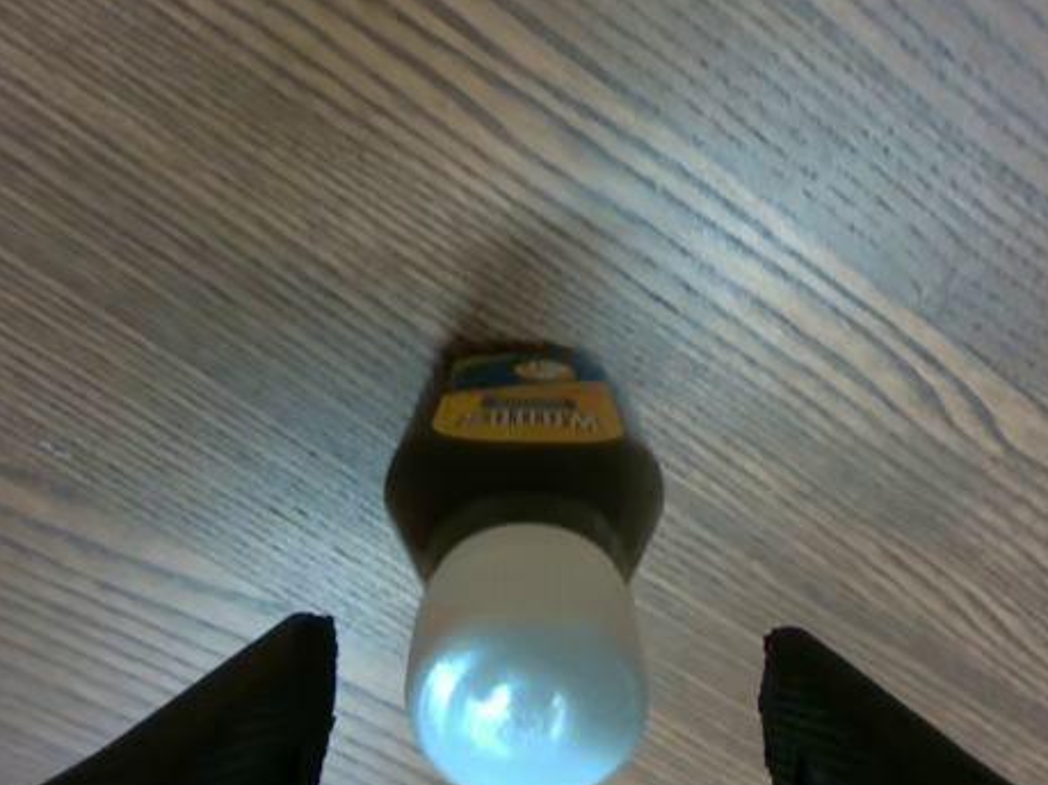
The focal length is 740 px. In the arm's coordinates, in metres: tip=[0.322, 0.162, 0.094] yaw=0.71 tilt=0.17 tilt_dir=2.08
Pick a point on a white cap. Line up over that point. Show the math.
White cap: at (526, 667)
Going straight down, the gripper lands at: (540, 655)
Offset right in the image ≈ -0.002 m
Offset up in the image ≈ 0.006 m
Image right, in the arm's axes = (cos(yaw), sin(yaw)) = (cos(0.71), sin(0.71)) = (0.758, 0.652)
Image up, in the arm's axes = (-sin(yaw), cos(yaw)) = (-0.652, 0.758)
Move = offset right × image right + offset up × image up = -0.002 × (0.758, 0.652) + 0.006 × (-0.652, 0.758) = (-0.005, 0.003) m
Target = tip + move = (0.322, 0.162) + (-0.005, 0.003) = (0.317, 0.165) m
Distance to move = √((-0.005)² + 0.003²) = 0.006 m
Lined up already (within 0.02 m)? 0.006 < 0.02, so yes
